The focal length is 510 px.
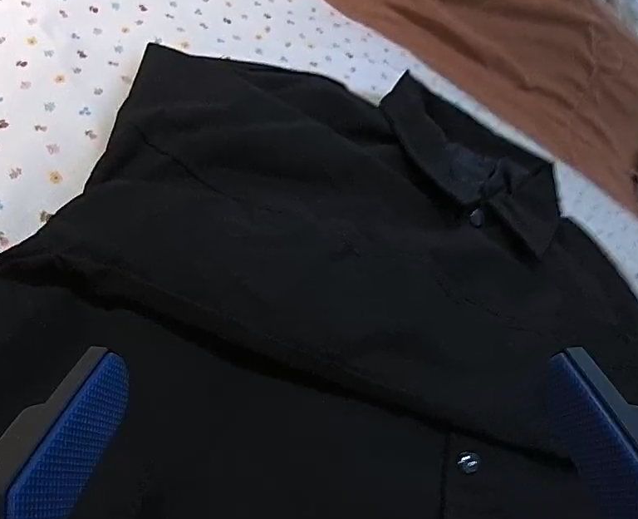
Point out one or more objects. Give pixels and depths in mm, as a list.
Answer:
- black shirt (295, 290): 252 mm

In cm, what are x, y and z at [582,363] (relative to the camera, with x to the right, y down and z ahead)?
(5.7, 2.4, 9.9)

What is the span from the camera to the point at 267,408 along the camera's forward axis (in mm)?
216

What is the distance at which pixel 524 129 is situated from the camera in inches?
21.26

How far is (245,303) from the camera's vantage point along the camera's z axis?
0.23m

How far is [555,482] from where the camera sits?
10.57 inches

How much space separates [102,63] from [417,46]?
0.35 m

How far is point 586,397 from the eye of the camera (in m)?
0.09

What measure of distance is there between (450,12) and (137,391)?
53.6 centimetres

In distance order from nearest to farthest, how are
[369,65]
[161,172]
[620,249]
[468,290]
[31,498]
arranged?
[31,498], [161,172], [468,290], [369,65], [620,249]

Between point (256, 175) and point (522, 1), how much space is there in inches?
19.01

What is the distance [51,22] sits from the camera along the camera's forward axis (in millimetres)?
283

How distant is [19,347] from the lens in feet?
0.56

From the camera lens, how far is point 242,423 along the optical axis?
20.7 cm

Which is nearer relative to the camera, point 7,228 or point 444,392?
point 7,228

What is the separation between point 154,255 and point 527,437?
229 millimetres

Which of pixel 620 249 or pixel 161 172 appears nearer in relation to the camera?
pixel 161 172

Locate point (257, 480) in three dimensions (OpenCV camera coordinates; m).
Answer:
(-0.025, 0.091, 0.195)
